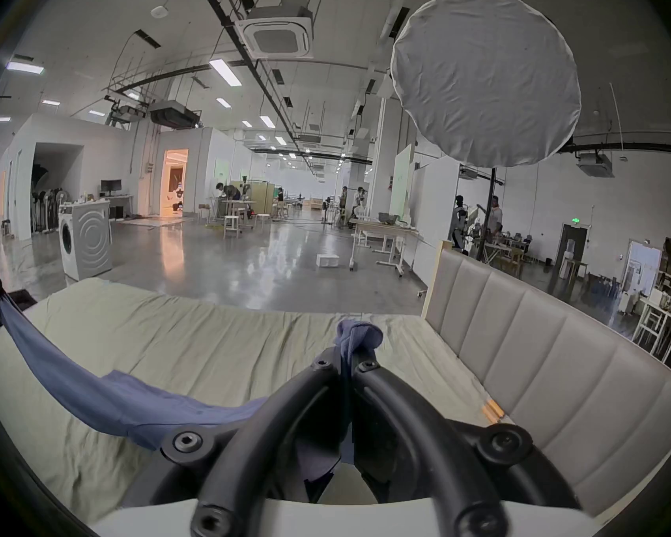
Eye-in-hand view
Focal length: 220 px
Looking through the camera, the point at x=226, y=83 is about 4.59m away.
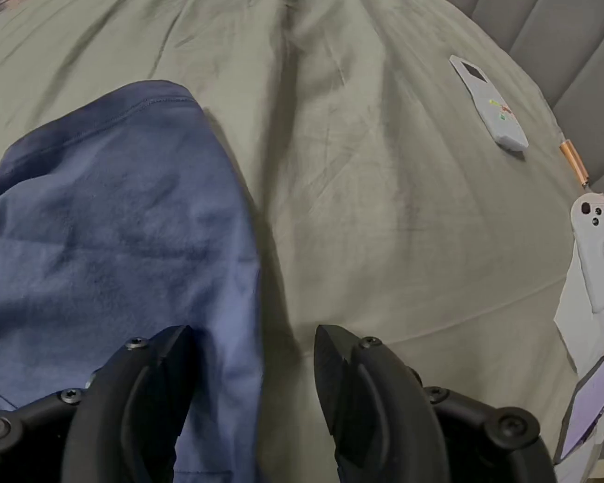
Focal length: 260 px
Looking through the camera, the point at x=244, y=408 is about 0.09m away.
